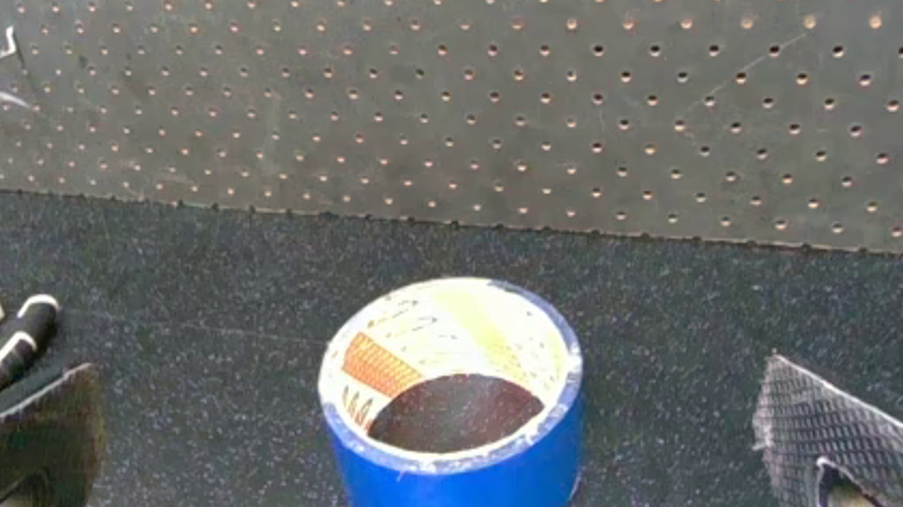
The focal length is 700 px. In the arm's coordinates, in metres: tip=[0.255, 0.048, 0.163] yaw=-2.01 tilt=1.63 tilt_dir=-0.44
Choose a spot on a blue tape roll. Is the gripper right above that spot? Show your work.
Blue tape roll: at (499, 490)
Spot straight below the gripper: below the image
Error right in the image ≈ 0.002 m
Error up in the image ≈ 0.065 m
Image right, in the arm's axes = (cos(yaw), sin(yaw)) = (cos(-2.01), sin(-2.01)) = (-0.425, -0.905)
Image up, in the arm's axes = (-sin(yaw), cos(yaw)) = (0.905, -0.425)
Move = error right × image right + error up × image up = 0.002 × (-0.425, -0.905) + 0.065 × (0.905, -0.425) = (0.058, -0.029) m
Target = tip + move = (0.255, 0.048) + (0.058, -0.029) = (0.313, 0.019) m
Length of the move = √(0.058² + (-0.029)²) = 0.065 m
Lined up (within 0.02 m)? 0.065 ≥ 0.02, so no
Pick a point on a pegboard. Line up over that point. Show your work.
Pegboard: at (708, 9)
Spot straight below the gripper: below the image
Error right in the image ≈ 0.105 m
Error up in the image ≈ 0.252 m
Image right, in the arm's axes = (cos(yaw), sin(yaw)) = (cos(-2.01), sin(-2.01)) = (-0.425, -0.905)
Image up, in the arm's axes = (-sin(yaw), cos(yaw)) = (0.905, -0.425)
Move = error right × image right + error up × image up = 0.105 × (-0.425, -0.905) + 0.252 × (0.905, -0.425) = (0.183, -0.202) m
Target = tip + move = (0.255, 0.048) + (0.183, -0.202) = (0.438, -0.154) m
Length of the move = √(0.183² + (-0.202)²) = 0.273 m
Lined up already (within 0.02 m)? 0.273 ≥ 0.02, so no
